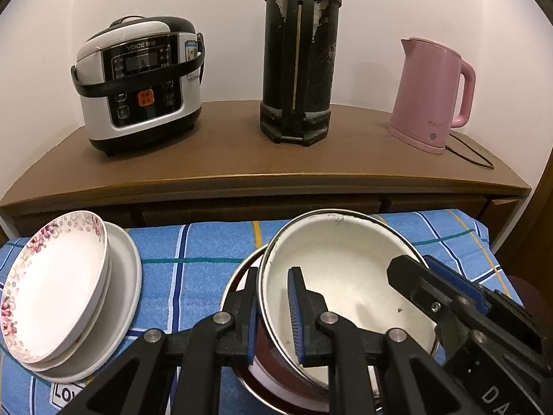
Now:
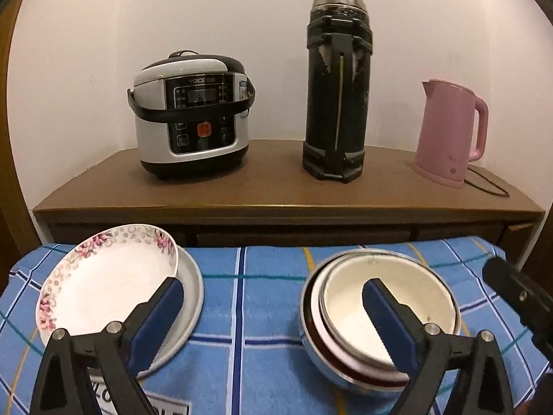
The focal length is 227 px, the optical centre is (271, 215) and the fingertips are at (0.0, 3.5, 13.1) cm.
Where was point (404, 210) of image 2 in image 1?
[372, 178]
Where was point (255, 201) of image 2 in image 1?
[198, 172]
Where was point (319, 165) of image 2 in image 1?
[276, 126]
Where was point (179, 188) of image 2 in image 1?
[125, 163]
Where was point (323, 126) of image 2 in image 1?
[279, 84]
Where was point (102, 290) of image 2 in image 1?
[52, 286]
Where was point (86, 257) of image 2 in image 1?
[37, 252]
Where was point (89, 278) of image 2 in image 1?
[41, 274]
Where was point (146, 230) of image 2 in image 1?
[85, 217]
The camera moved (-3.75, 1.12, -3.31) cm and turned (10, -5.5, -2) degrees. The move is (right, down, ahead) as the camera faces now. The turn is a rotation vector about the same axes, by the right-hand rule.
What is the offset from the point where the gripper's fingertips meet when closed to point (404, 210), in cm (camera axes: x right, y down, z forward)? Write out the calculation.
Match in image 1: (372, 178)
Lens distortion: too large to triangulate
Depth by eye ≈ 29.0 cm
Right of the camera ≈ 19.4 cm
Down from the camera ≈ -0.7 cm
From the fingertips = (right, down, depth) − fingertips = (19.4, -0.7, 29.0) − (0.0, 3.5, 13.1) = (19.4, -4.2, 15.9) cm
Between the fingers? no
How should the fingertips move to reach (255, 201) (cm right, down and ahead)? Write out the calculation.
Match in image 1: (198, 172)
Lens distortion: too large to triangulate
Depth by eye ≈ 29.0 cm
Right of the camera = (x − centre x) × depth / focal length = (255 − 271) × 29.0 / 227 = -2.0 cm
Down from the camera = (y − centre y) × depth / focal length = (201 − 215) × 29.0 / 227 = -1.8 cm
From the fingertips = (right, down, depth) − fingertips = (-2.0, -1.8, 29.0) − (0.0, 3.5, 13.1) = (-2.0, -5.3, 15.9) cm
Between the fingers? no
